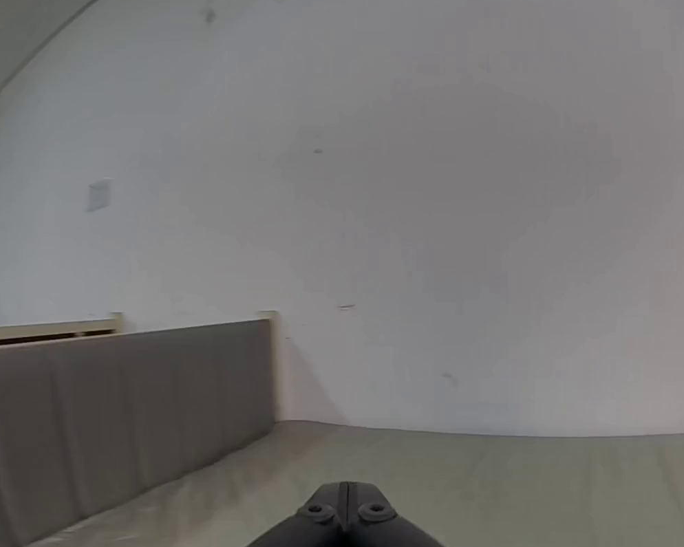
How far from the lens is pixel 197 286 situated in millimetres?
1486

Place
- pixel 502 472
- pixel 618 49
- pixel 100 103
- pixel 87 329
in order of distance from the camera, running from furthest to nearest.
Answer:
pixel 100 103, pixel 87 329, pixel 618 49, pixel 502 472

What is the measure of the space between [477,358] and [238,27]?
5.479 feet

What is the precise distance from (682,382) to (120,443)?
59.36 inches

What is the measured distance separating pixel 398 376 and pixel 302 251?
20.67 inches

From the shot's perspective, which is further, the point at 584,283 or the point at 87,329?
the point at 87,329

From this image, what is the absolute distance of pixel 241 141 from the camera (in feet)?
4.75

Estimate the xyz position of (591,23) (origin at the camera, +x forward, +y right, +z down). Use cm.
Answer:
(99.4, 84.3, -89.5)

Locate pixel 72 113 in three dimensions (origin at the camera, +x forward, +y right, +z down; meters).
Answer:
(1.963, -1.681, -1.057)

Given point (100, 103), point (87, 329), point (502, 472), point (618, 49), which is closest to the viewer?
point (502, 472)

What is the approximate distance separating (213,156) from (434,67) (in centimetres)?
90.6

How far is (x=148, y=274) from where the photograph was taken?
1.60 meters

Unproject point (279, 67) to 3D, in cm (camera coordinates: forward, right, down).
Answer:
(141.1, -24.5, -82.4)

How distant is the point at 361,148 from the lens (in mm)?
1269

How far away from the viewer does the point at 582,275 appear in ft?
3.28

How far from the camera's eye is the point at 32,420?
0.50m

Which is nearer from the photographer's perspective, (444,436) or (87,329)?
(444,436)

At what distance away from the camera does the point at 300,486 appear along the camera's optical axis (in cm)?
77.0

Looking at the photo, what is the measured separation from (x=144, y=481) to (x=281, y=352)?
69.3cm

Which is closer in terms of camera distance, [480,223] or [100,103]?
[480,223]

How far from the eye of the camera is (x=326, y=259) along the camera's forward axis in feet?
4.24

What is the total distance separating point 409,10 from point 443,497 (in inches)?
60.36

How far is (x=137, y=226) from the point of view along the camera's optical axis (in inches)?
64.61
